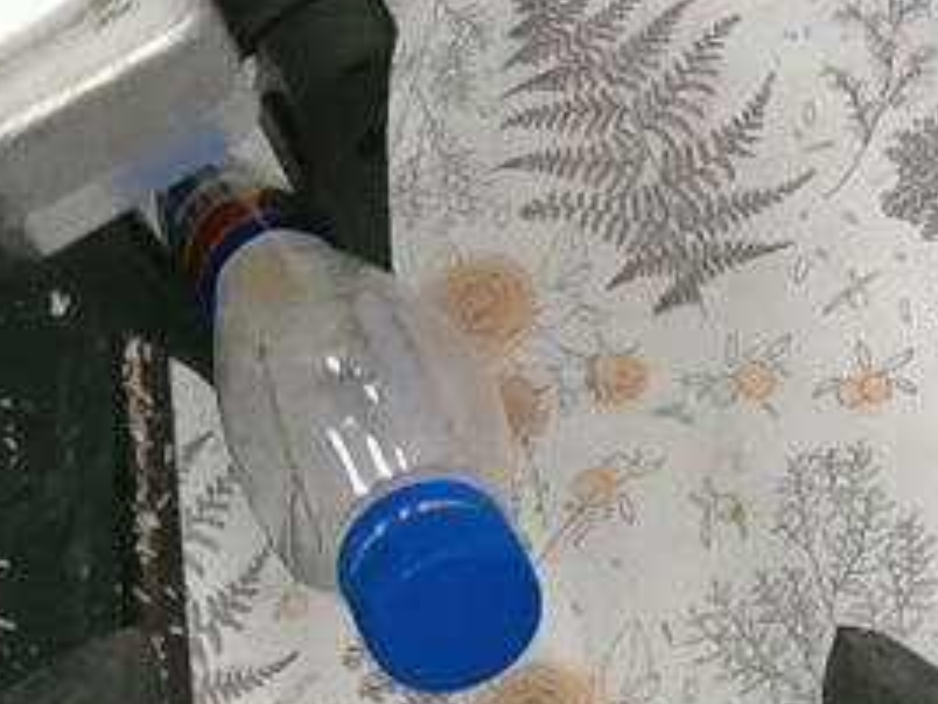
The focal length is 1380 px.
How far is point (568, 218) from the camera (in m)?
0.471
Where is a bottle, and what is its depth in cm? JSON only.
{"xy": [369, 432], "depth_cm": 24.1}
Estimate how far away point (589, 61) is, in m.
0.493
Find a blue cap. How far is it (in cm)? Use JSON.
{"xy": [439, 572], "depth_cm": 21.5}
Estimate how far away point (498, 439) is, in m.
0.262
